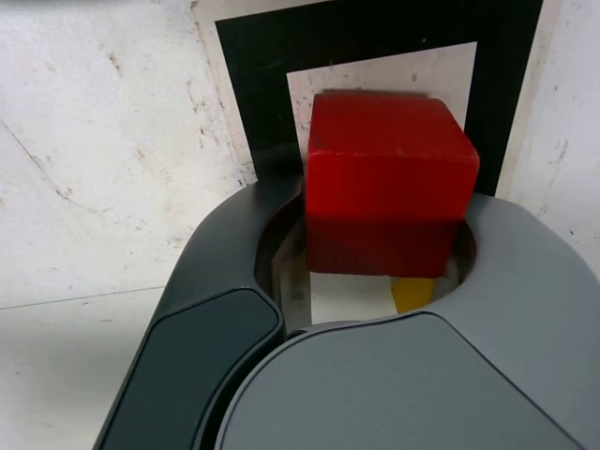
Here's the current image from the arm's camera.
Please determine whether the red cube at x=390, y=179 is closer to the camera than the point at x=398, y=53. Yes
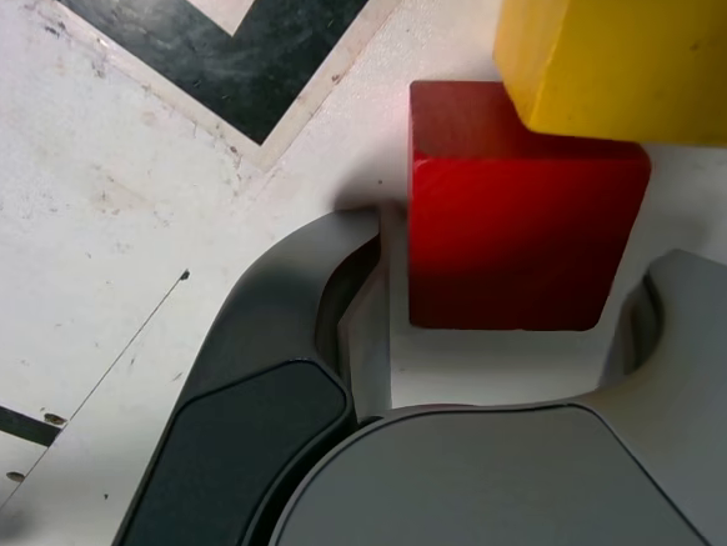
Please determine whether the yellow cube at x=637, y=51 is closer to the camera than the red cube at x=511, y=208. Yes
